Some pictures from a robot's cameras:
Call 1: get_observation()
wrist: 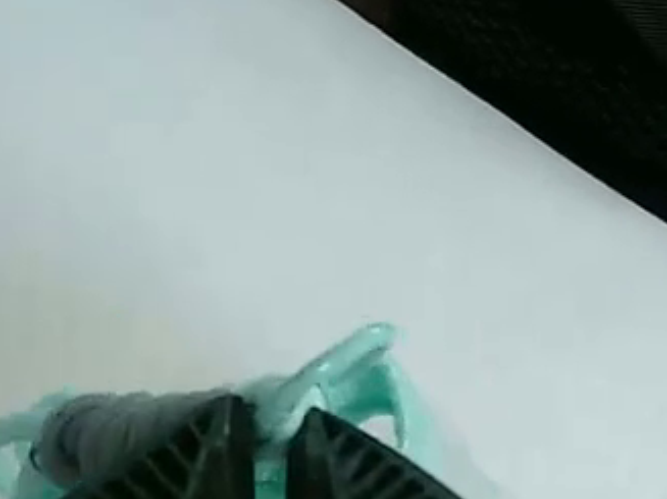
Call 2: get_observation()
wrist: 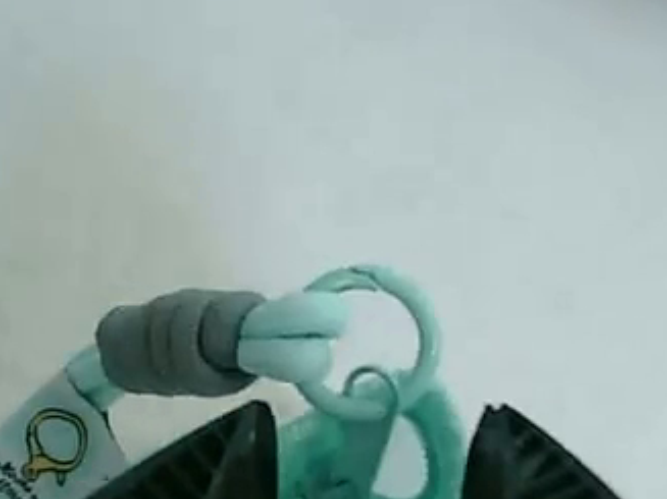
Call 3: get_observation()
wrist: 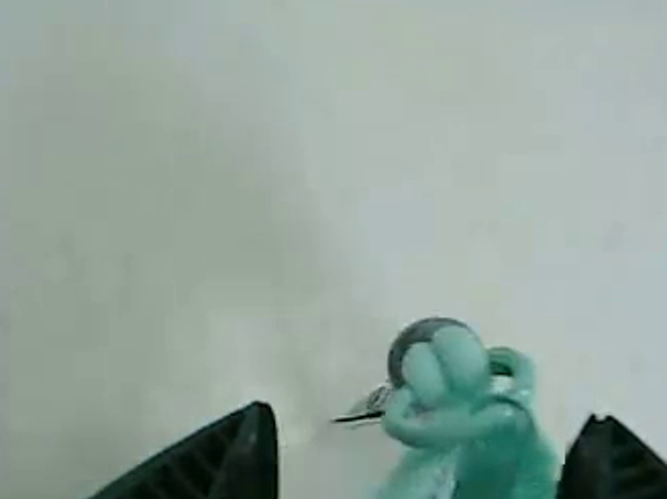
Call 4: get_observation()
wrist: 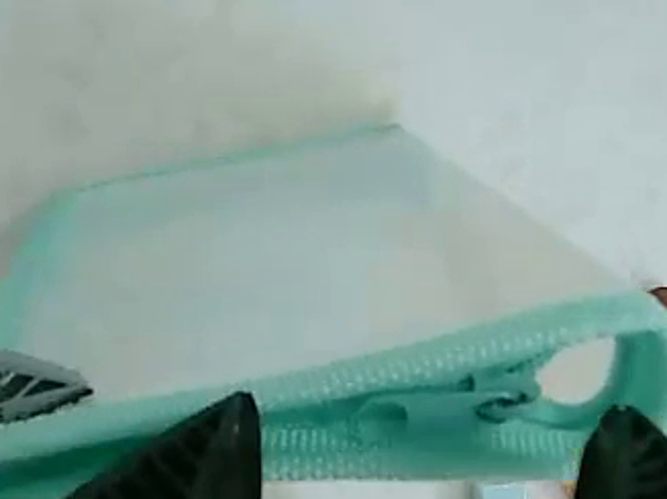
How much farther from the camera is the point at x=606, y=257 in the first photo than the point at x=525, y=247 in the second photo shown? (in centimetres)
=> 12.7 centimeters
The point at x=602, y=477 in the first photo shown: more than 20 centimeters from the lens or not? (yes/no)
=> yes
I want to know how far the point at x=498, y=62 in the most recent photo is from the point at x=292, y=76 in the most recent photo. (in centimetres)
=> 7.6 centimeters
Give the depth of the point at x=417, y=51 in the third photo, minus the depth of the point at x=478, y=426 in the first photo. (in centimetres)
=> -10.4 centimeters
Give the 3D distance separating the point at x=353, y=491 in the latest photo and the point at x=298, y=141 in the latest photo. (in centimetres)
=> 12.6 centimeters
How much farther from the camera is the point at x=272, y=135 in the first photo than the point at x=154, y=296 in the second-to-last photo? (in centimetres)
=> 18.7 centimeters
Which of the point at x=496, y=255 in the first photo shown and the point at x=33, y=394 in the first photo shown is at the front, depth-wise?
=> the point at x=33, y=394 in the first photo shown
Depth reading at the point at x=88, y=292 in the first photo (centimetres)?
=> 43.1 centimeters
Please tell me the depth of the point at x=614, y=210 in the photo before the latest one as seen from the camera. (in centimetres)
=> 31.1 centimeters
